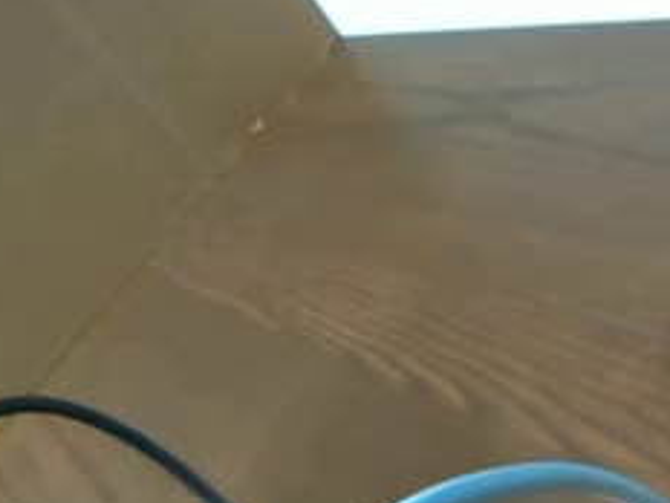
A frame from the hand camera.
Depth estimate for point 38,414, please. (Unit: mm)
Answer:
904mm
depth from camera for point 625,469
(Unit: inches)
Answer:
19.6in
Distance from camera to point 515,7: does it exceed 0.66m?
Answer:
Yes
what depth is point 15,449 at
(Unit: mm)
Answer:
886mm
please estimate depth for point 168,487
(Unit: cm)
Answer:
70.4cm
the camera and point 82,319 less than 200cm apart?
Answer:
Yes
